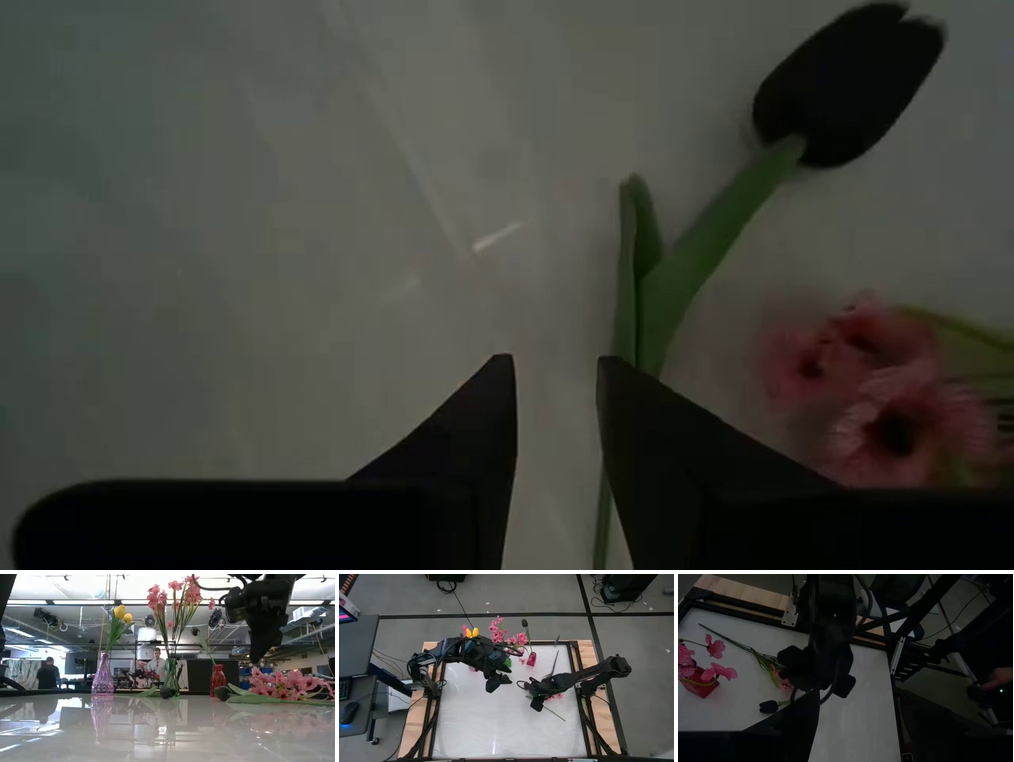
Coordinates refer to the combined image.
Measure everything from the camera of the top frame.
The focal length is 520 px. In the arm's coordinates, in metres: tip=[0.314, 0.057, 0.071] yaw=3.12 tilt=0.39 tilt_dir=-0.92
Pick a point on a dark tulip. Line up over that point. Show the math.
Dark tulip: pixel (850, 79)
Where the gripper would land: (590, 330)
Gap right in the image ~ 0.069 m
Gap up in the image ~ 0.073 m
Image right, in the arm's axes = (cos(yaw), sin(yaw)) = (cos(3.12), sin(3.12)) = (-1.000, 0.022)
Image up, in the arm's axes = (-sin(yaw), cos(yaw)) = (-0.022, -1.000)
Move = gap right * image right + gap up * image up = 0.069 * (-1.000, 0.022) + 0.073 * (-0.022, -1.000) = (-0.071, -0.071) m
New position = tip + move = (0.314, 0.057) + (-0.071, -0.071) = (0.243, -0.014) m
Length of the move = sqrt((-0.071)**2 + (-0.071)**2) = 0.100 m
Lined up before the move (within 0.02 m)? 0.100 >= 0.02, so no
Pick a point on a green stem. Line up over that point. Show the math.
Green stem: pixel (696, 260)
Where the gripper would land: (590, 330)
Gap right in the image ~ 0.032 m
Gap up in the image ~ 0.024 m
Image right, in the arm's axes = (cos(yaw), sin(yaw)) = (cos(3.12), sin(3.12)) = (-1.000, 0.022)
Image up, in the arm's axes = (-sin(yaw), cos(yaw)) = (-0.022, -1.000)
Move = gap right * image right + gap up * image up = 0.032 * (-1.000, 0.022) + 0.024 * (-0.022, -1.000) = (-0.033, -0.023) m
New position = tip + move = (0.314, 0.057) + (-0.033, -0.023) = (0.281, 0.034) m
Length of the move = sqrt((-0.033)**2 + (-0.023)**2) = 0.040 m
Lined up before the move (within 0.02 m)? 0.040 >= 0.02, so no
